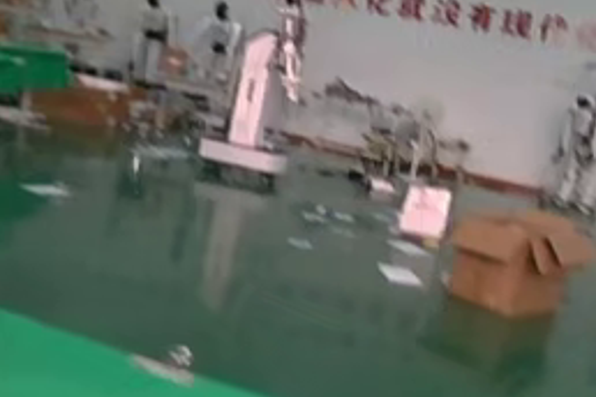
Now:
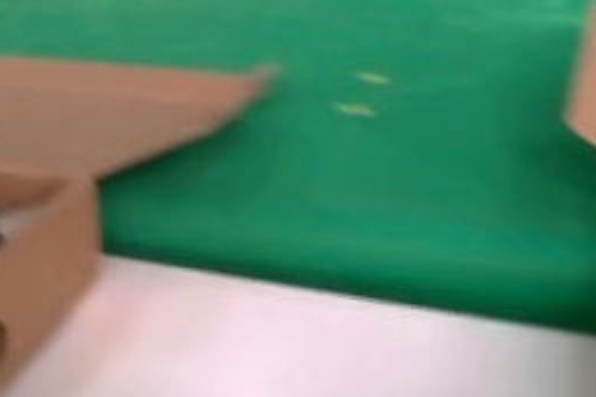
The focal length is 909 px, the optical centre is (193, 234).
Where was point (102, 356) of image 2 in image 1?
out of view
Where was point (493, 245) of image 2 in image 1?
out of view
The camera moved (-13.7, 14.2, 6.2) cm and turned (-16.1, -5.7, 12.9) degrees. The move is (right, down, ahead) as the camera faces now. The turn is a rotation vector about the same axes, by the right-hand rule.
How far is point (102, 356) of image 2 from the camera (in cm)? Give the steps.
Same point in image 1: out of view, so can't triangulate
Depth by eye ≈ 35.2 cm
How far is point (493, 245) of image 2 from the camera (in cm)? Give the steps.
Same point in image 1: out of view, so can't triangulate
Depth by eye ≈ 38.2 cm
